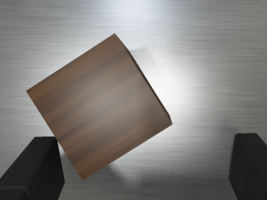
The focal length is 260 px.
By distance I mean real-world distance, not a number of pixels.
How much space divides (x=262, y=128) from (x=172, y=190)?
5.1 centimetres

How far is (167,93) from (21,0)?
0.082 metres

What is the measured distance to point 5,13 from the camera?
130mm

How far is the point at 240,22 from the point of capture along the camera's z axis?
0.385 feet

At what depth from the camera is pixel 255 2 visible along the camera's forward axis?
11.6cm

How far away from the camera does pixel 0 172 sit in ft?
0.435

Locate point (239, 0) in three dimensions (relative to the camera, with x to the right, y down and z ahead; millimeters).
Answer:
(49, -46, 117)

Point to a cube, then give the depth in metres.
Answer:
(100, 106), 0.089 metres

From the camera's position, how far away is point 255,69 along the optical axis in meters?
0.117

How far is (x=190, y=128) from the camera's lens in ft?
0.399

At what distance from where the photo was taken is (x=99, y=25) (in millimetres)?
125

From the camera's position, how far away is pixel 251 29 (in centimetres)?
11.7

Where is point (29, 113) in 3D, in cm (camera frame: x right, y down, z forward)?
(-5.0, 0.6, 13.0)

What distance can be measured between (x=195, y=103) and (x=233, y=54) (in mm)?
29
